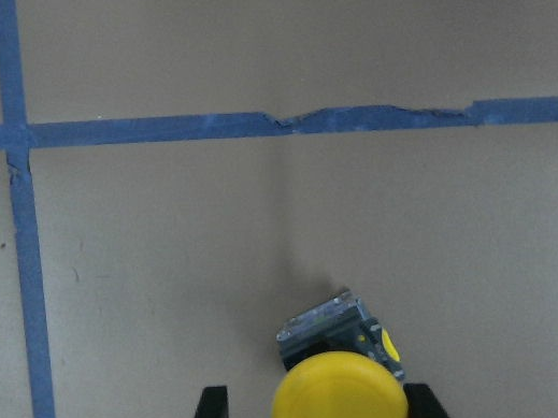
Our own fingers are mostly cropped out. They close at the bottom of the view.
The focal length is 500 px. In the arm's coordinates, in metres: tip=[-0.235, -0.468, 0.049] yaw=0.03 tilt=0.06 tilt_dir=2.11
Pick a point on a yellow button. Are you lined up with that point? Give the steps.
Yellow button: at (340, 416)
Spot straight below the gripper: (314, 413)
Error right in the image ≈ 0.008 m
Error up in the image ≈ 0.004 m
Image right, in the arm's axes = (cos(yaw), sin(yaw)) = (cos(0.03), sin(0.03)) = (1.000, 0.030)
Image up, in the arm's axes = (-sin(yaw), cos(yaw)) = (-0.030, 1.000)
Move = error right × image right + error up × image up = 0.008 × (1.000, 0.030) + 0.004 × (-0.030, 1.000) = (0.008, 0.004) m
Goal = tip + move = (-0.235, -0.468) + (0.008, 0.004) = (-0.227, -0.464) m
Length of the move = √(0.008² + 0.004²) = 0.009 m
Lined up (within 0.02 m)? 0.009 < 0.02, so yes
